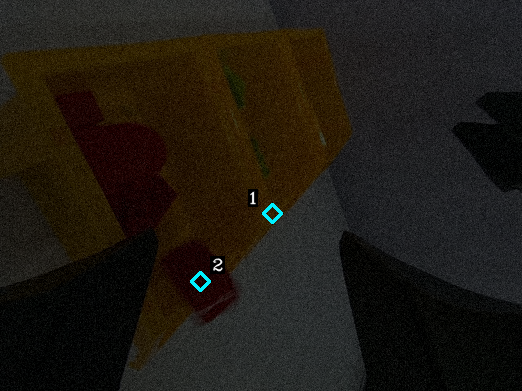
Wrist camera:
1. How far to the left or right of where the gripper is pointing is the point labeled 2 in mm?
32 mm left.
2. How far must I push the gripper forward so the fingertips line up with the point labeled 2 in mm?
About 5 mm.
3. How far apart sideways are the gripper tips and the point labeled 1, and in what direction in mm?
14 mm right.
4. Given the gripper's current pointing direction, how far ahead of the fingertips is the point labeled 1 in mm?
About 67 mm.
